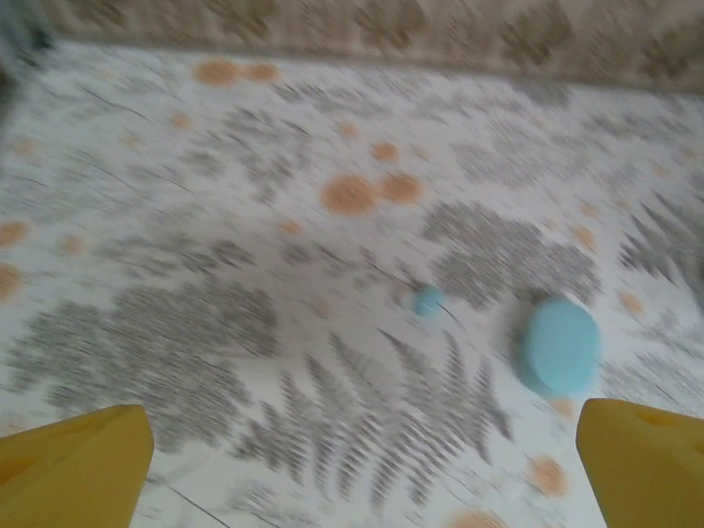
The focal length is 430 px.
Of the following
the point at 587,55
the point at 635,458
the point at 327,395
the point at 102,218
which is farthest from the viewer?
the point at 587,55

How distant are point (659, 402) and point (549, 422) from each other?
0.074 m

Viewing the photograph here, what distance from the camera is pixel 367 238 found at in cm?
30.7

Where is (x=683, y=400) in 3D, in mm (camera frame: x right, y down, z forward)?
(203, 84, 262)

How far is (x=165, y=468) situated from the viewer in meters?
0.226

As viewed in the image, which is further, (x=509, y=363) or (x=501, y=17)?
(x=501, y=17)

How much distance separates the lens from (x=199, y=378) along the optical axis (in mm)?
250

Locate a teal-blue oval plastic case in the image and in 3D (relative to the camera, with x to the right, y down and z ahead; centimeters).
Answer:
(559, 347), at (11.9, 4.8, 24.9)

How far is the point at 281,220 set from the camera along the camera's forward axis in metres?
0.310

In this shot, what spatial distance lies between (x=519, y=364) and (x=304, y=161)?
8.49 inches

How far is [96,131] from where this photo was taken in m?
0.341

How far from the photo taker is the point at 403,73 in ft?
1.322

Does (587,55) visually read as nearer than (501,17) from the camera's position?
No

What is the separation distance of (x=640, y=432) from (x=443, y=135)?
0.324 m

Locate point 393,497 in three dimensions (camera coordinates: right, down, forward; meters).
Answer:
(0.020, 0.124, 0.226)

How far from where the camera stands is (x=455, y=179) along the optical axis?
34.0 centimetres

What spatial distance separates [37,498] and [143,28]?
0.482 metres

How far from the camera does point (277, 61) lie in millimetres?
401
